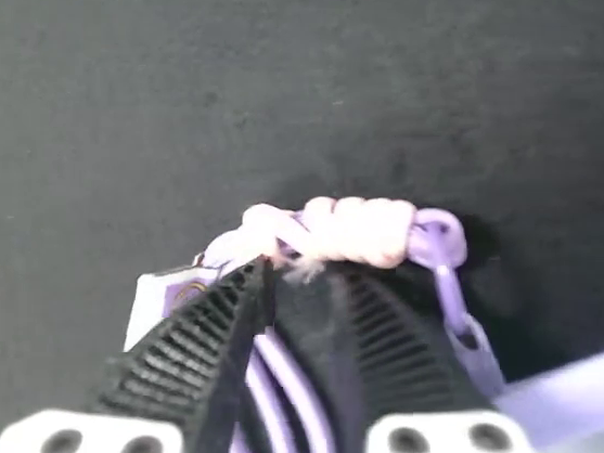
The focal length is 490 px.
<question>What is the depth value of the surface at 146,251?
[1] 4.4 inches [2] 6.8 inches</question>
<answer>2</answer>
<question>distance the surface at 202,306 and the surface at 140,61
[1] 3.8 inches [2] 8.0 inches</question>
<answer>1</answer>
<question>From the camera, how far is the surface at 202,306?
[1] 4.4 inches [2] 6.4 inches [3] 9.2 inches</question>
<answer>1</answer>
